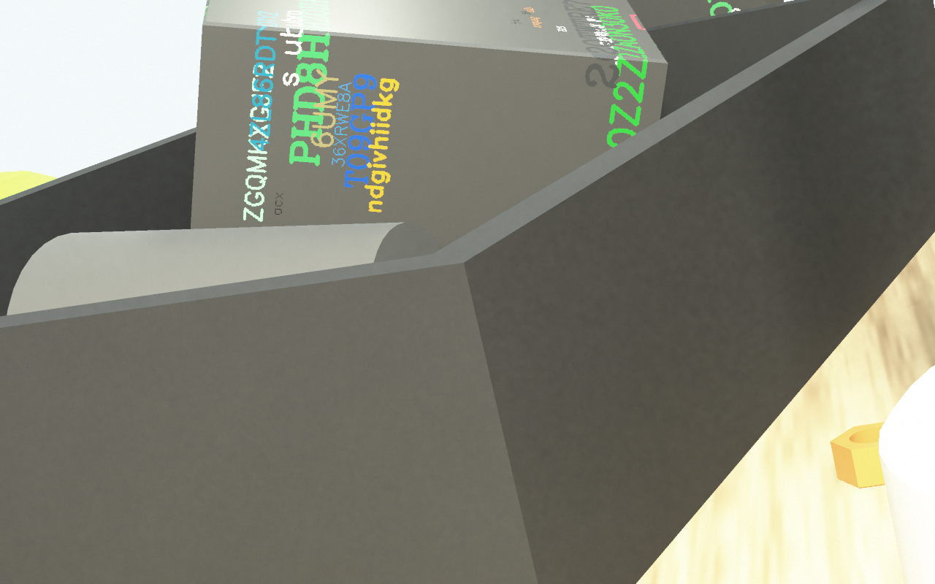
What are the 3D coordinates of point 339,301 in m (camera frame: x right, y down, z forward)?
(-0.022, 0.002, 0.351)

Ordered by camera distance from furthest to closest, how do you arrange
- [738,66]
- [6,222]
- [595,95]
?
[738,66] → [6,222] → [595,95]

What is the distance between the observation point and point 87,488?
385mm

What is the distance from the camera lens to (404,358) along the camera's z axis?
34.8 centimetres

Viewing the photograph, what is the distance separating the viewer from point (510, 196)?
21.28 inches

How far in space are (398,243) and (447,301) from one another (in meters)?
0.141

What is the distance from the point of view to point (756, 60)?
2.268 ft

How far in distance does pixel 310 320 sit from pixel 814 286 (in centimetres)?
19.8

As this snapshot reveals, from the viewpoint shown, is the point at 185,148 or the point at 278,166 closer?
the point at 278,166

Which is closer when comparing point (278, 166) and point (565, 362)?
point (565, 362)

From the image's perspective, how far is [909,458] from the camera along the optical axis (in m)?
0.318

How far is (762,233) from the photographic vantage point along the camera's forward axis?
1.582 feet

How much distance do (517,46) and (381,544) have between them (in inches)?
7.93

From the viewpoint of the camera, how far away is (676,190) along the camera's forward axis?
0.434 m

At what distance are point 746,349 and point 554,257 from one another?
10.3cm

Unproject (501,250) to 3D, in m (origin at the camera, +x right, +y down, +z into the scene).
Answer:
(0.006, -0.007, 0.352)

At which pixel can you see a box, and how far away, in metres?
(410, 106), 0.529 metres

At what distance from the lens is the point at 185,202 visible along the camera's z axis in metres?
0.708
